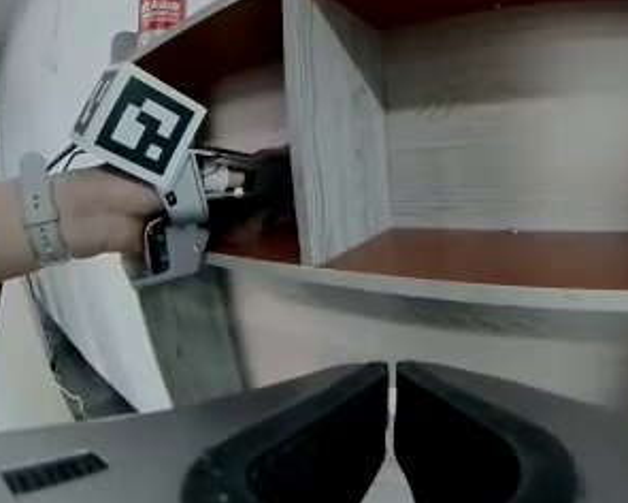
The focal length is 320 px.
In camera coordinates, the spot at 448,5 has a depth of 20.8 centimeters.
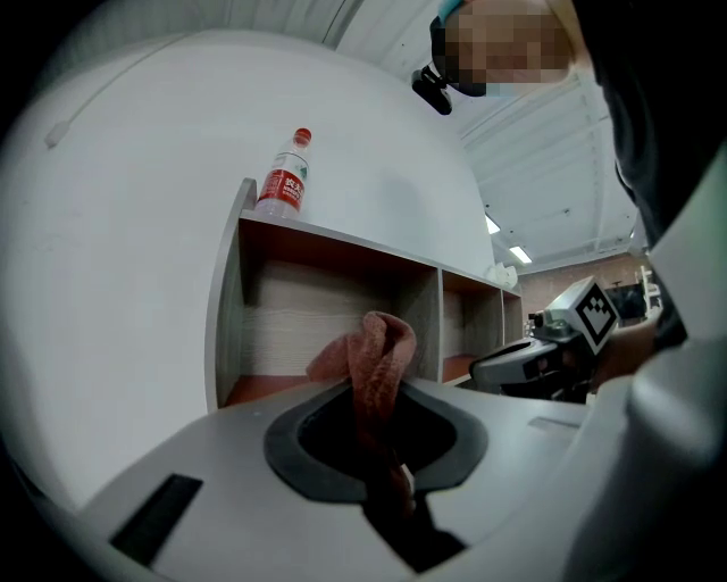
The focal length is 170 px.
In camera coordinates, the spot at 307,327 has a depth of 29.5 centimeters.
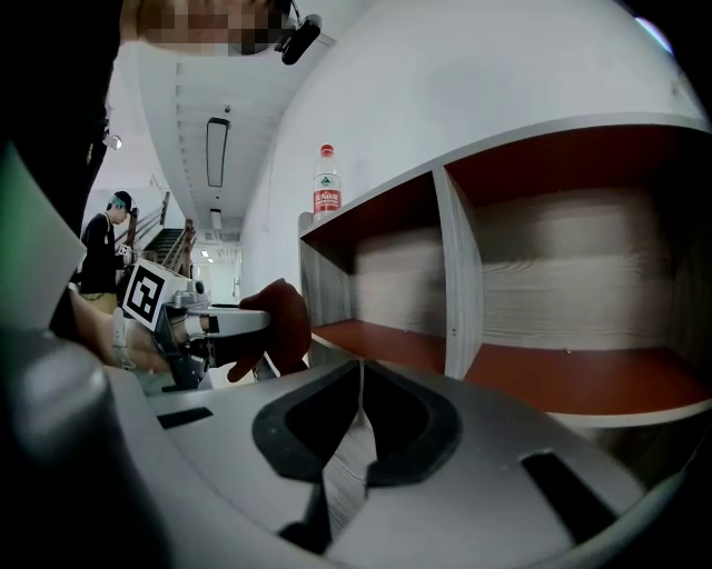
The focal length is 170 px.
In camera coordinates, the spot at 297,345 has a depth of 20.9 centimeters.
